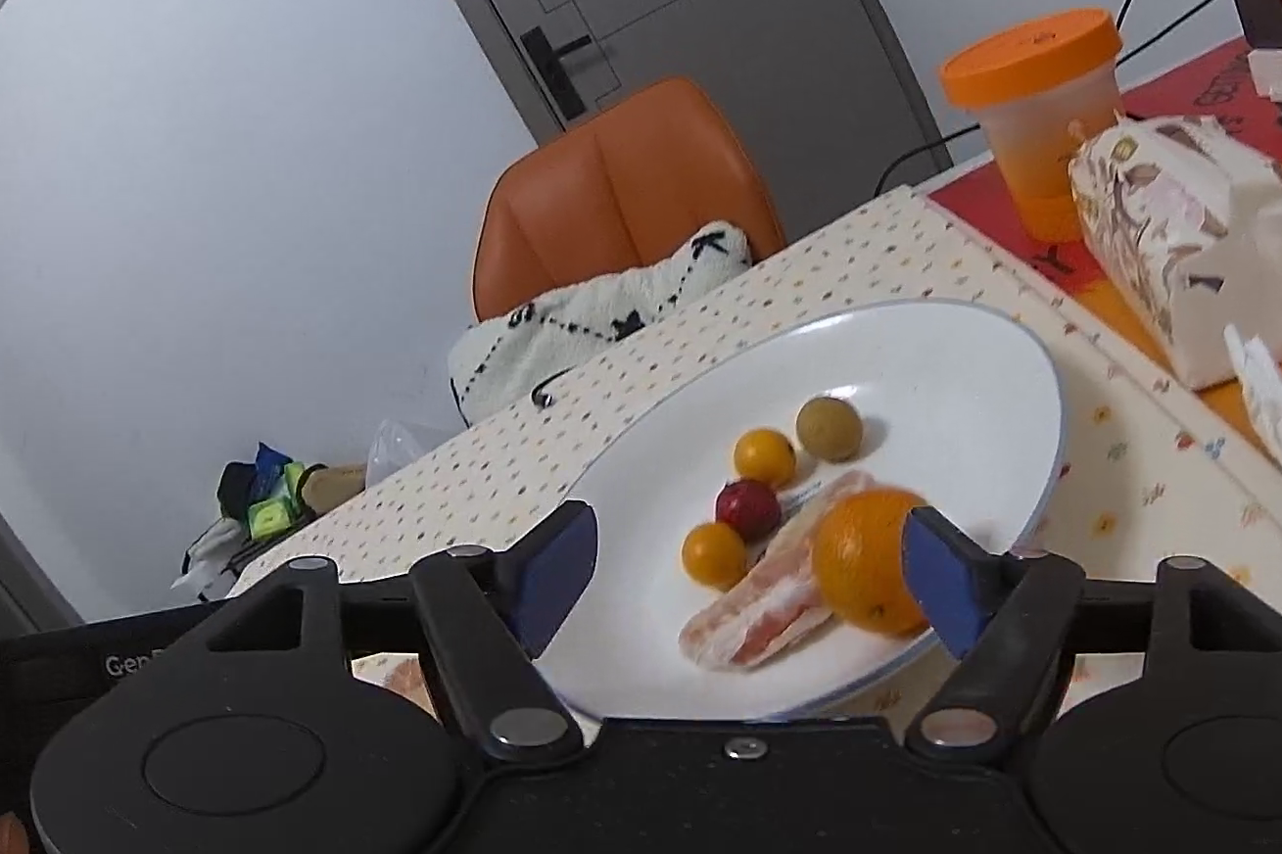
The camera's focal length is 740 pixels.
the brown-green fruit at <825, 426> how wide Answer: Around 1.0 inches, I'd say.
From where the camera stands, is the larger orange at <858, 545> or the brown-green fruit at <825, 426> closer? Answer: The larger orange, by the look of it.
